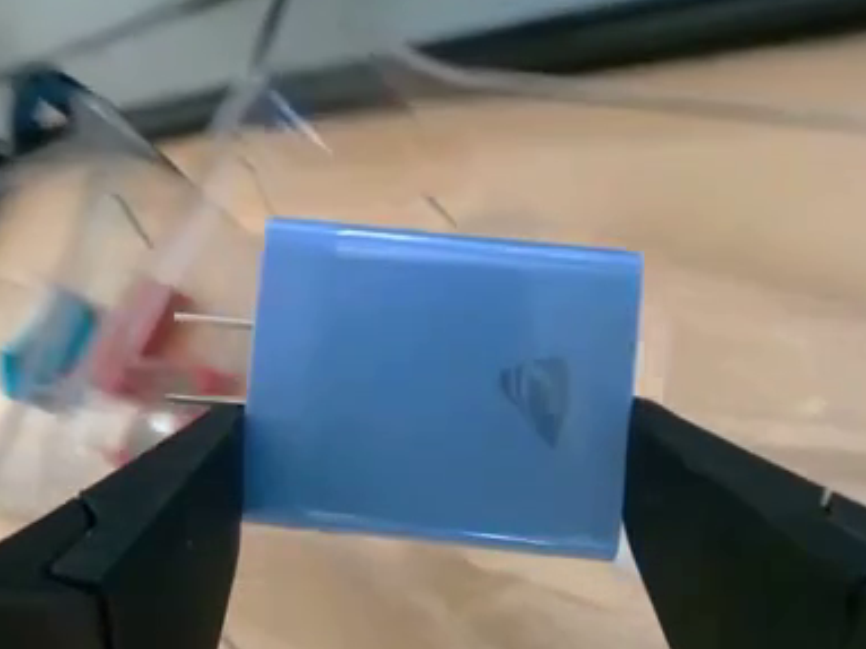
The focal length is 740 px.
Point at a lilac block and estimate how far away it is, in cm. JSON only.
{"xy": [439, 396], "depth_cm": 10.3}
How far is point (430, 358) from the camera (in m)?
0.103
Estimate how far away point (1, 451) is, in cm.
43.7
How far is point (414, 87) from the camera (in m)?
0.346
